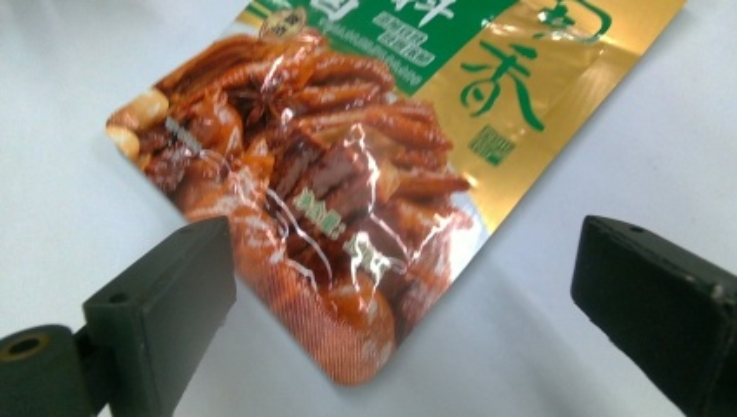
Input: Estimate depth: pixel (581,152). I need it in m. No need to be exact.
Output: The depth is 0.15m.
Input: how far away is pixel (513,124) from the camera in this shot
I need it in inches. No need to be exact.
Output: I'd estimate 6in.
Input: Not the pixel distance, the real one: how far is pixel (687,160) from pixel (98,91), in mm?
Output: roughly 268mm
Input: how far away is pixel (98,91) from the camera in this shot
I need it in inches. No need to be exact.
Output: Roughly 8in.
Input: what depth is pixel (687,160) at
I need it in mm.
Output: Roughly 144mm from the viewpoint.
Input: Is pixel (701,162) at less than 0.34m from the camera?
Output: yes
